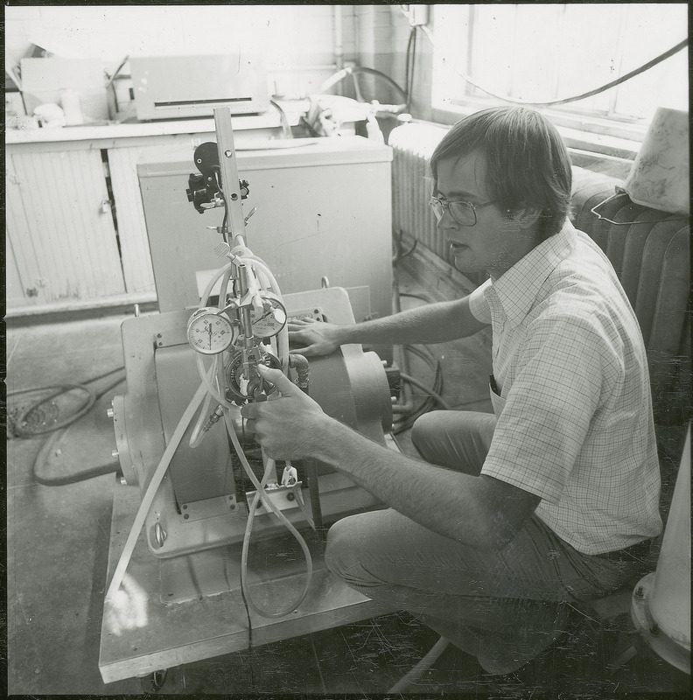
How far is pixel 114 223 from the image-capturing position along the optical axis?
2.76m

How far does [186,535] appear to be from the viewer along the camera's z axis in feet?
3.95

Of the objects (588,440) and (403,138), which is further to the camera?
(403,138)

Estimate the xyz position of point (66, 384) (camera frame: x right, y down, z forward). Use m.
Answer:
(-1.10, 0.14, 2.28)

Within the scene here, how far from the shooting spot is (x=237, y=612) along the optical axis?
1.18 meters

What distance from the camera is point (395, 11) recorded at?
1176mm

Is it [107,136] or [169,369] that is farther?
[107,136]

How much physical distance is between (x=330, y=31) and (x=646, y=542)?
1136 millimetres

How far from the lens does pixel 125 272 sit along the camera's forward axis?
2871mm

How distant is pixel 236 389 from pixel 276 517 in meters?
0.39

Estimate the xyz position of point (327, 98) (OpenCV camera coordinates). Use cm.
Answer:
(-5, -73, 170)

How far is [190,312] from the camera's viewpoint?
1302mm

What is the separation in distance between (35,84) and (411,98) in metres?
1.53

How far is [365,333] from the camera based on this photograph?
1.40 metres

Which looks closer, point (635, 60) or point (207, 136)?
point (635, 60)

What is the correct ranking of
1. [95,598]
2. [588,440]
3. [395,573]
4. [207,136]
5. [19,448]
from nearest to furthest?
1. [588,440]
2. [395,573]
3. [95,598]
4. [19,448]
5. [207,136]

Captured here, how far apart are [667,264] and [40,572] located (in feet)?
5.43

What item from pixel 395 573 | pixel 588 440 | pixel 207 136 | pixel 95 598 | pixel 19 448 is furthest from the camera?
pixel 207 136

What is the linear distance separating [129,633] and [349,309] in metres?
0.84

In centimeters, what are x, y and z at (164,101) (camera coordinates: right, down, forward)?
(-55, -76, 177)

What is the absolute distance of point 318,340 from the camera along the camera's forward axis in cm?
130

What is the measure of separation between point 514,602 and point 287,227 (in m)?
1.17

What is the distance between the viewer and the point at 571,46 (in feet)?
3.57
